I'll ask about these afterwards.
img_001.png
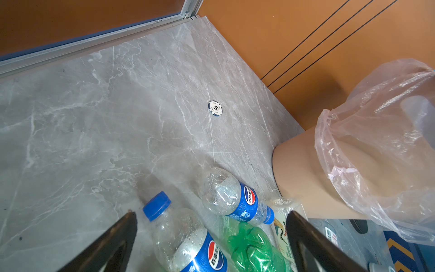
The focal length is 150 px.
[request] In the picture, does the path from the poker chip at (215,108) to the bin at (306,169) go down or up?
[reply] down
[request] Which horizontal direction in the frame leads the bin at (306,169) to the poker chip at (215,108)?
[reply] left
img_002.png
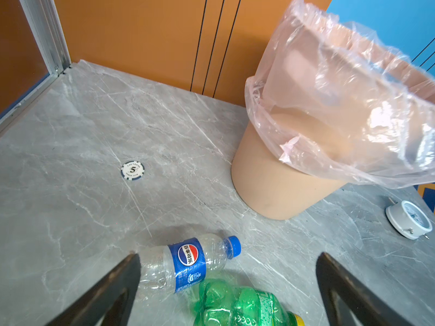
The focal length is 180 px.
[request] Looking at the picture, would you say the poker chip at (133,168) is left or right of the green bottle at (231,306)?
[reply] left
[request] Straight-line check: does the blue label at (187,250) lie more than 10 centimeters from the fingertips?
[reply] yes
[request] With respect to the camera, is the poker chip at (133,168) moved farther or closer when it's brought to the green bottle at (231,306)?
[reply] closer
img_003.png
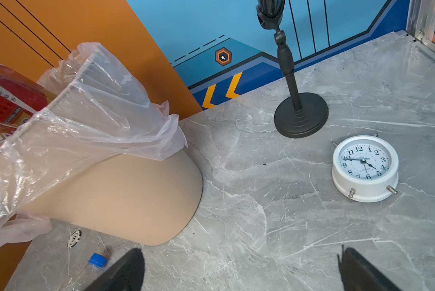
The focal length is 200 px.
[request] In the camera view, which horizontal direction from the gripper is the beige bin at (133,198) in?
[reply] left
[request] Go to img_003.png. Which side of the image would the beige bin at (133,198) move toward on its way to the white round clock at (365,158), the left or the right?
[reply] right
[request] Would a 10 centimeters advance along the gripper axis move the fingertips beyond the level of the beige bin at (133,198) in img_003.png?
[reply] no
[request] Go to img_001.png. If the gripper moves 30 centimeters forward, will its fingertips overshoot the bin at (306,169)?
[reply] yes
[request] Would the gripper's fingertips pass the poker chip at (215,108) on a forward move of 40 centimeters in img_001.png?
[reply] yes
